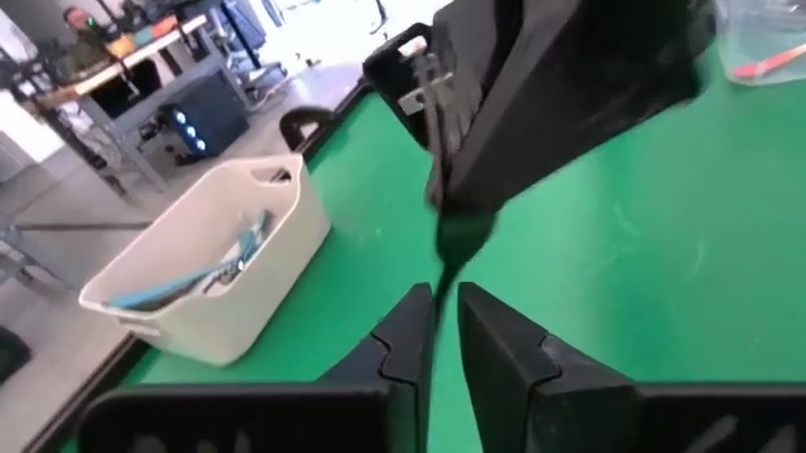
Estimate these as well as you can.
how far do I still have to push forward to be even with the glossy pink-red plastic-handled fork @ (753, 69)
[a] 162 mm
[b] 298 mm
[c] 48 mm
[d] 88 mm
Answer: [b] 298 mm
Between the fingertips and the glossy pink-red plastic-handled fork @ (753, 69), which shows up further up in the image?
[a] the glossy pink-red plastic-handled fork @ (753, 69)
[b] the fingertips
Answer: [a] the glossy pink-red plastic-handled fork @ (753, 69)
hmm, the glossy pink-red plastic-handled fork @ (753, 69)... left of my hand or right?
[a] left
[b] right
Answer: [b] right
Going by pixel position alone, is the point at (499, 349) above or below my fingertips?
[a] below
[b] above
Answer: [a] below
